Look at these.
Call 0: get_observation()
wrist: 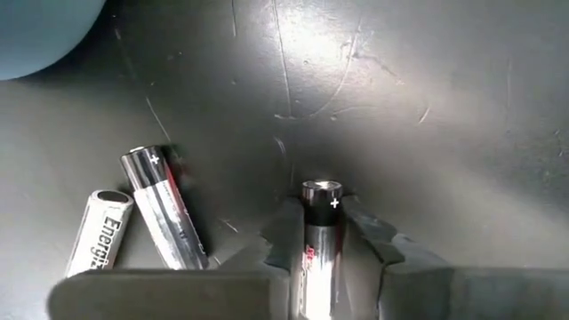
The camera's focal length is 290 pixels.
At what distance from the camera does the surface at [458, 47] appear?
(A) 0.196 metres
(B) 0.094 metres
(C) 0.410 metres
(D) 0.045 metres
B

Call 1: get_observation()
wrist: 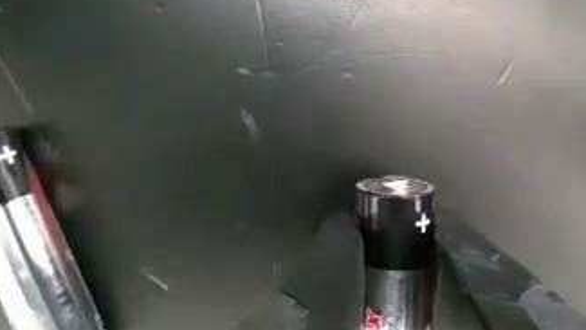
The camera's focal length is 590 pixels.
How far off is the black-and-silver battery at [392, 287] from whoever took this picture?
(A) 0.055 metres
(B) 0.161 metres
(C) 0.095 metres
C

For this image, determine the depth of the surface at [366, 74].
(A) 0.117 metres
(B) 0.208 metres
A

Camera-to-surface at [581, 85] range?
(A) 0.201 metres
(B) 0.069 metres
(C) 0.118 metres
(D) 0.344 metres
C

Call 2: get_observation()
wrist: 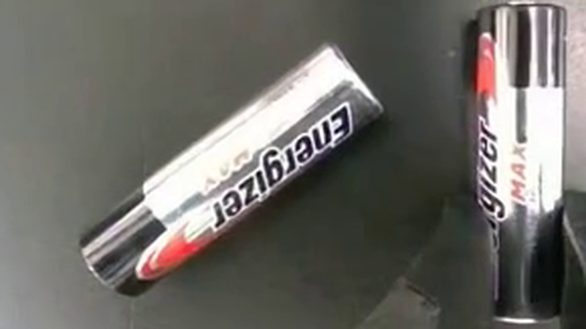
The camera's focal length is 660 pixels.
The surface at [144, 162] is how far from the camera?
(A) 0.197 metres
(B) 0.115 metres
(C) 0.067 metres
B

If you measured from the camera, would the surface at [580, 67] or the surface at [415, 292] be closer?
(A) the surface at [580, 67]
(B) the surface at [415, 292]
B

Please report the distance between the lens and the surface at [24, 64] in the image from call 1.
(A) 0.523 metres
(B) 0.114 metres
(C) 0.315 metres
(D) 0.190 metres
B

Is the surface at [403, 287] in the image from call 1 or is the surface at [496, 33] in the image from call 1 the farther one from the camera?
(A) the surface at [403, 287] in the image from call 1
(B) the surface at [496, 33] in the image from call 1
B

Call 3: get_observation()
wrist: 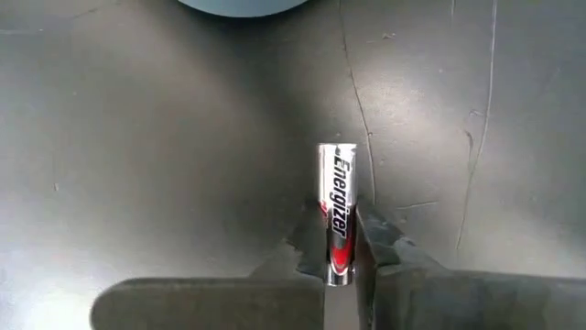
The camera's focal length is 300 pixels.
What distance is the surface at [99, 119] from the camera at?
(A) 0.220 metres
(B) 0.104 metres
B

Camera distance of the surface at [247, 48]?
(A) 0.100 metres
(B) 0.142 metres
A

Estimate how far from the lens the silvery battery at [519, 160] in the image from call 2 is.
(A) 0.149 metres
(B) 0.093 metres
B

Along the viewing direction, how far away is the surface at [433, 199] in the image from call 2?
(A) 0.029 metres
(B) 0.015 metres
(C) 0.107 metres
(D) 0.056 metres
C

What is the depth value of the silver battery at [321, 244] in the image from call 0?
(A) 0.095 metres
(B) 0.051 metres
A

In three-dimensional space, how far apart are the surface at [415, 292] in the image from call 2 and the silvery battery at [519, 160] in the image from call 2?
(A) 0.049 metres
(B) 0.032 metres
B

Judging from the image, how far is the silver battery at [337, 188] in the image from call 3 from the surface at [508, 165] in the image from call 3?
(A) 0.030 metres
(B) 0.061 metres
B

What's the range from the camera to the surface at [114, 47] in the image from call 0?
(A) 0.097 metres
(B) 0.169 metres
A

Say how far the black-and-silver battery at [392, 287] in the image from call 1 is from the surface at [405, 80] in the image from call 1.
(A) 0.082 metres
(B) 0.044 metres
B

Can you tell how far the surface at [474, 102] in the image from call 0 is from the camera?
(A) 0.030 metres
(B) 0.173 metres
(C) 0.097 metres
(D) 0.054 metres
C

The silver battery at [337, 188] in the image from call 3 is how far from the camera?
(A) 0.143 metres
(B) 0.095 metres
B

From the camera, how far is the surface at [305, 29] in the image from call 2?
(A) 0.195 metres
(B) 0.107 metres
B

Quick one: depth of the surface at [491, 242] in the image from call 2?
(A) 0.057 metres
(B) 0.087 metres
B

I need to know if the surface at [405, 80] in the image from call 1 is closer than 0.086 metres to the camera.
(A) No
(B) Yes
A

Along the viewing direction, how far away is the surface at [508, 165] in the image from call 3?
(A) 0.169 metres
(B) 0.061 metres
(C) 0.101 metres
C

